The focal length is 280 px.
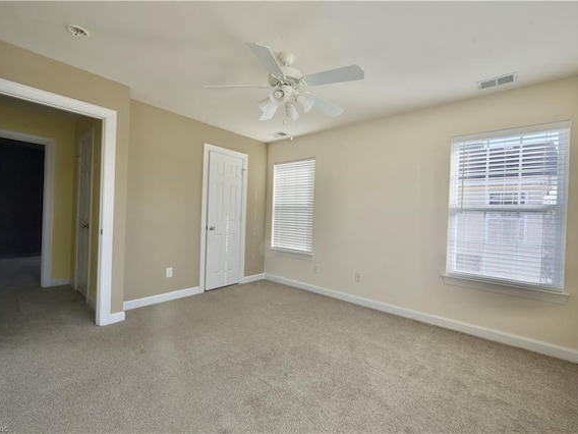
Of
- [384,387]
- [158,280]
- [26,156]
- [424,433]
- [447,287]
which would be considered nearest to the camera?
[424,433]

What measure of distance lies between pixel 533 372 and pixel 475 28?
8.80ft

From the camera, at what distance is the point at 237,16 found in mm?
1896

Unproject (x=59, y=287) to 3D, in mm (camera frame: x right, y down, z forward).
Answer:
(-3451, 1067, 4366)

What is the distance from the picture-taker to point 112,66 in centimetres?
268

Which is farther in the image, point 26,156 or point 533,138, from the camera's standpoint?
point 26,156

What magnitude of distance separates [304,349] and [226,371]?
0.73 meters

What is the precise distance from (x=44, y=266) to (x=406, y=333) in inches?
204

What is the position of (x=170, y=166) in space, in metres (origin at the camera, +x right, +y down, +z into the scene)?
(-1.60, -0.69, 3.88)

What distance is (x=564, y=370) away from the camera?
7.36ft

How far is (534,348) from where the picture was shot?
2.55 m

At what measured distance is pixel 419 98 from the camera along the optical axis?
3.02m

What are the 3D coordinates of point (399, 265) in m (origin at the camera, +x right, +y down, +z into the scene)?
(1.40, 0.61, 3.48)

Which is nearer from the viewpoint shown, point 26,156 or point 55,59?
point 55,59

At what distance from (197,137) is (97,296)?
239 centimetres

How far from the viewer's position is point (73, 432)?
1.58 metres

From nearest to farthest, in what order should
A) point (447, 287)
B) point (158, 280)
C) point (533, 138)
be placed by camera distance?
1. point (533, 138)
2. point (447, 287)
3. point (158, 280)

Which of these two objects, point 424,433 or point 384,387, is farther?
point 384,387

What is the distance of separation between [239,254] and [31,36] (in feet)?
11.3

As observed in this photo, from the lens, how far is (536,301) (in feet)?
8.39

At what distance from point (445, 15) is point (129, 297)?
413 centimetres

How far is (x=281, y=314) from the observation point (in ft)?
11.3

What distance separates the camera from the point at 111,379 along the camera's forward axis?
6.79 feet
